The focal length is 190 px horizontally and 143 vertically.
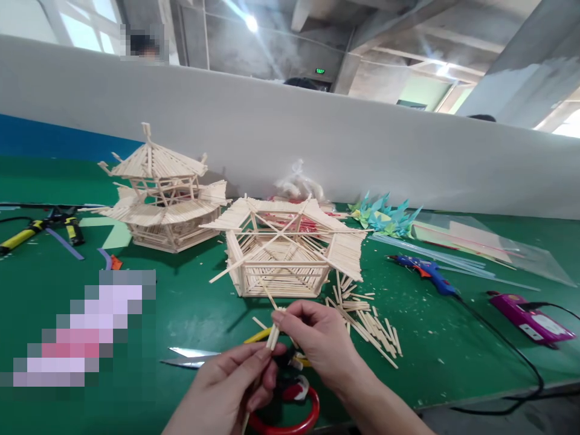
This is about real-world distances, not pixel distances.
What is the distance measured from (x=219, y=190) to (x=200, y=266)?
0.764ft

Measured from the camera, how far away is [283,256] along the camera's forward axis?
0.43m

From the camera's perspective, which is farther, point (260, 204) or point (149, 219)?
point (260, 204)

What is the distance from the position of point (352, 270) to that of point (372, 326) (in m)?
0.15

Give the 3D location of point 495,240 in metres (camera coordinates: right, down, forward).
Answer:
(0.697, 0.106, 0.657)

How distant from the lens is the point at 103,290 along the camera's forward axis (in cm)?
27.9

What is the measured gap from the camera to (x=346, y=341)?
0.19m

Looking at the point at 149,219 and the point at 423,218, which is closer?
the point at 149,219

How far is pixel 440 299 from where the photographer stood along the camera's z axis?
398 mm

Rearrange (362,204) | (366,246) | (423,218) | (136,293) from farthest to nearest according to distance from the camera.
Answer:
(423,218), (362,204), (366,246), (136,293)

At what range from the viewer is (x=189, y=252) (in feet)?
1.34

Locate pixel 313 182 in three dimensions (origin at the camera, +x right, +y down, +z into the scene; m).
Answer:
(0.073, -0.147, 0.598)

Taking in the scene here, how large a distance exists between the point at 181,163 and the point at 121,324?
14.34 inches

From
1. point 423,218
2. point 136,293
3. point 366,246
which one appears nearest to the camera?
point 136,293

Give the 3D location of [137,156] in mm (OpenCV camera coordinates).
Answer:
(-248, -132, 306)

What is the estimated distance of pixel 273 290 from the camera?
35.2cm

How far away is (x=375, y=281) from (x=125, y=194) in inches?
23.38

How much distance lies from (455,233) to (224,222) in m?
0.77

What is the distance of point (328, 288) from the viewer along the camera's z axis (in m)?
0.38

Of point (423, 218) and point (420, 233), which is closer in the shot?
point (420, 233)

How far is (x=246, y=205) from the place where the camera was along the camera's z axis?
0.41 m

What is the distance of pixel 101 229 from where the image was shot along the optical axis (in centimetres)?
43.2

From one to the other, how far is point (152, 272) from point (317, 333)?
323mm
